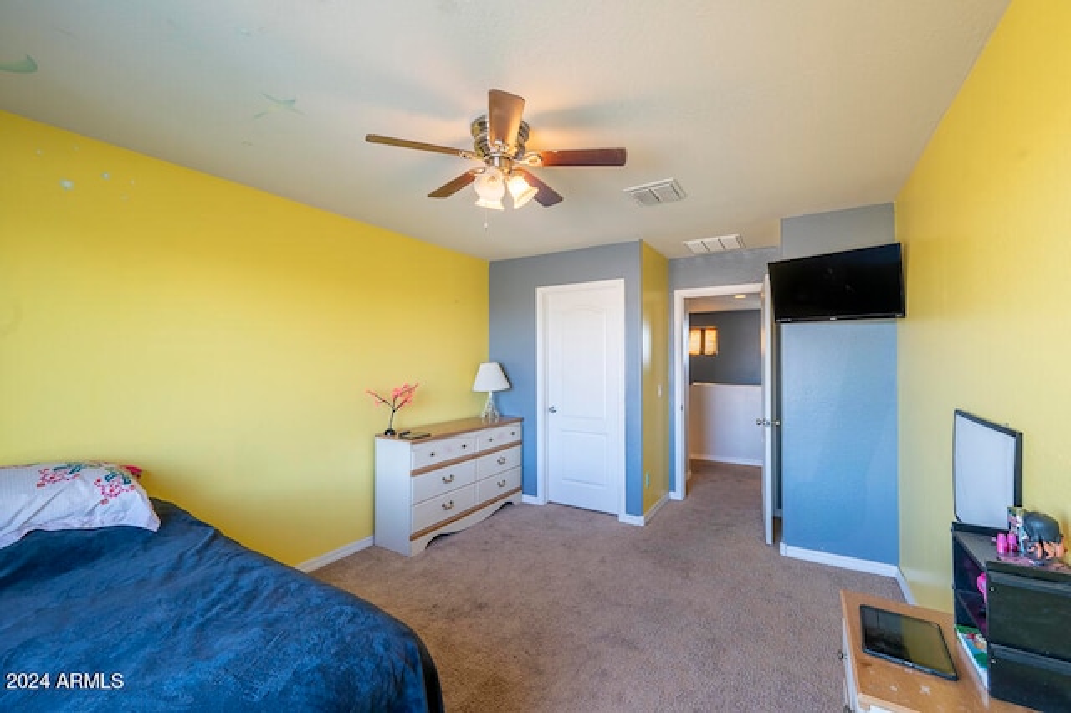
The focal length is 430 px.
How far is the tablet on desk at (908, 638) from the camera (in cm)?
117.1
